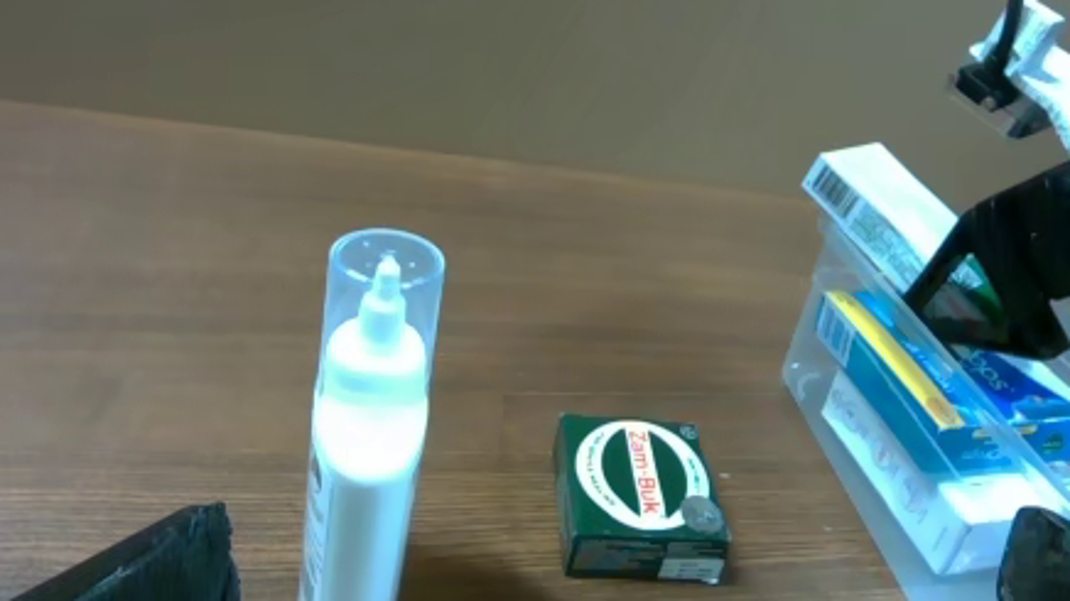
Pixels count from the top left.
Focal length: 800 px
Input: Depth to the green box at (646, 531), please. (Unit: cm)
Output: 30.1 centimetres, roughly.
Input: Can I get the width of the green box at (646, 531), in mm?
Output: Close to 64 millimetres.
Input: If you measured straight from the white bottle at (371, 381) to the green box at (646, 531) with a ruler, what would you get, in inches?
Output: Around 5.5 inches.
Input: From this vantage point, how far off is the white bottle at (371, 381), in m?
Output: Looks like 0.204 metres.
